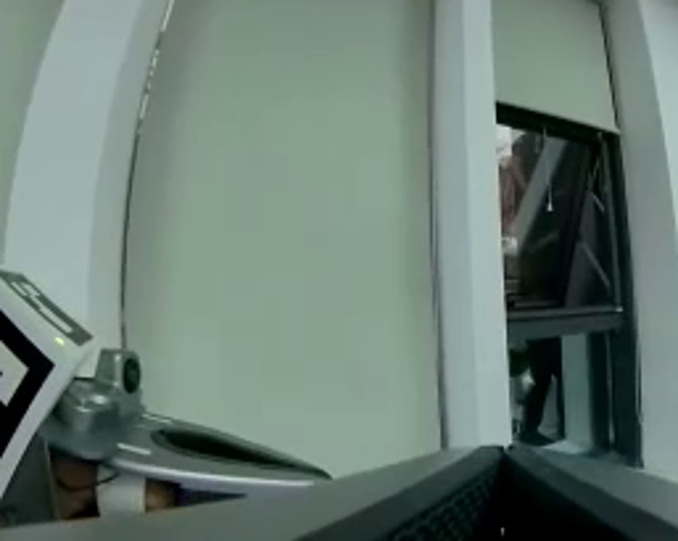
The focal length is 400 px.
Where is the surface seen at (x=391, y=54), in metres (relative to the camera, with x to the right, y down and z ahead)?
(0.125, -0.674, 1.178)

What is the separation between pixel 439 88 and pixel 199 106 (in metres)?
0.68

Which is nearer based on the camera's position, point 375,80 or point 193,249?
point 193,249

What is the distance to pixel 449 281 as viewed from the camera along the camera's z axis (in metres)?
1.04

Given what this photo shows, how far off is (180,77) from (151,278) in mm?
527

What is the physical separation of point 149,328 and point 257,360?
10.68 inches

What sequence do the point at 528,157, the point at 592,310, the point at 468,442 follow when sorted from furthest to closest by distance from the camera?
1. the point at 528,157
2. the point at 592,310
3. the point at 468,442

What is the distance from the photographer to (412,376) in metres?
1.06

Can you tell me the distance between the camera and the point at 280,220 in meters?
1.08

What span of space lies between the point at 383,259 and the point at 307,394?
1.310ft

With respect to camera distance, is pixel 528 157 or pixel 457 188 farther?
pixel 528 157

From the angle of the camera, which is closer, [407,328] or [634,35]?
[407,328]

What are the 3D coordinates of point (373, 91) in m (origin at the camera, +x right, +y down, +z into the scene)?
(0.075, -0.528, 1.153)

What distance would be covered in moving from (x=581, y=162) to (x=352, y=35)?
3.612 feet

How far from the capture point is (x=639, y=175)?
1226 millimetres

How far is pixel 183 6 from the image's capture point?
3.658ft

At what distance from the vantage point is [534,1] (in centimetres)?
133.3

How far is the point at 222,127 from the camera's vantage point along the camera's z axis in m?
1.09

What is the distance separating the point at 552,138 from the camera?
4.773 feet

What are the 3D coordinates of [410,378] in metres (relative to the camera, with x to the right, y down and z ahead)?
(0.179, 0.293, 1.062)

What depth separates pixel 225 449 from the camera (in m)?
0.22

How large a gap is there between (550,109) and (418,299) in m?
0.89

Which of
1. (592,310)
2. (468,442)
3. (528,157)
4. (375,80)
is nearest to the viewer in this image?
(468,442)
